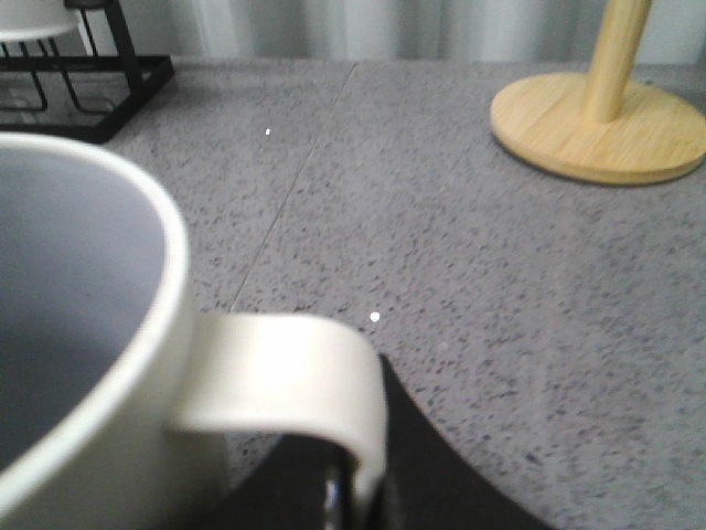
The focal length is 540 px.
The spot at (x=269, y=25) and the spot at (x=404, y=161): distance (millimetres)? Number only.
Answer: 234
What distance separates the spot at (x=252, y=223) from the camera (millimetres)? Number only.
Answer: 276
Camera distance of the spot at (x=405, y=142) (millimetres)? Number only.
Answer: 338
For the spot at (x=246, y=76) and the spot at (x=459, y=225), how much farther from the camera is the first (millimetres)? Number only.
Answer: 184
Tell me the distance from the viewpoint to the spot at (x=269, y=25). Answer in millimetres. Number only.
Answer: 472
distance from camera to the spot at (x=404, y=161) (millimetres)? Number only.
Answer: 319
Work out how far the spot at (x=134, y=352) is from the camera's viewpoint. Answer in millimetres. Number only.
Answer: 62
